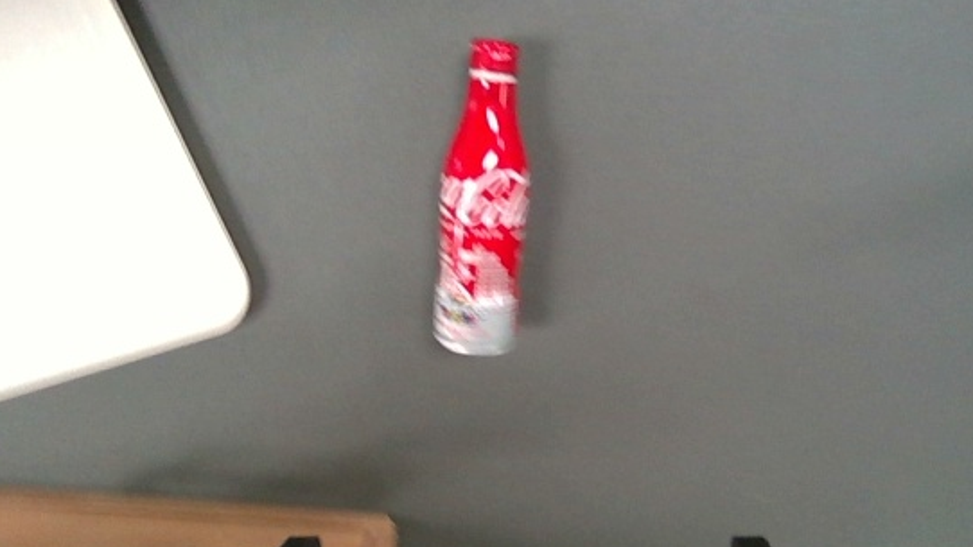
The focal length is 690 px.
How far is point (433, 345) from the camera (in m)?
0.485
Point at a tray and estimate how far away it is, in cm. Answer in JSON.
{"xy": [88, 225], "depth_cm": 44.8}
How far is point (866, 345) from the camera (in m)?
0.493
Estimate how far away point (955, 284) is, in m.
0.479
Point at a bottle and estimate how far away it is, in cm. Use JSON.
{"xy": [480, 199], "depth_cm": 40.1}
